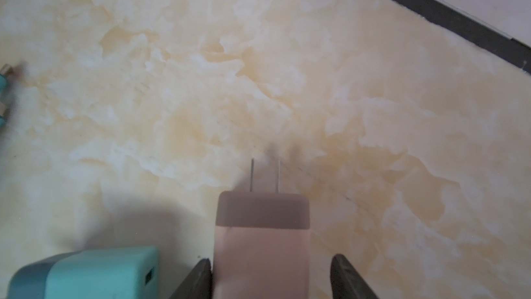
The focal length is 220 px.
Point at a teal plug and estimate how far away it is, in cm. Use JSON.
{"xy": [83, 295], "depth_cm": 8.7}
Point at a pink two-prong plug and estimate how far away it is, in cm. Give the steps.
Pixel: (261, 254)
Opposite edges: (213, 253), (309, 254)
Apparent size = √((309 - 213)² + (254 - 253)²) = 96 px
Physical size ≈ 4.2 cm
Depth = focal length × physical size / apparent size = 220 × 4.2 / 96 = 9.6 cm
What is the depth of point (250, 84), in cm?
13.2
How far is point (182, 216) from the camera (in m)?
0.116
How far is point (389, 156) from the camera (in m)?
0.127
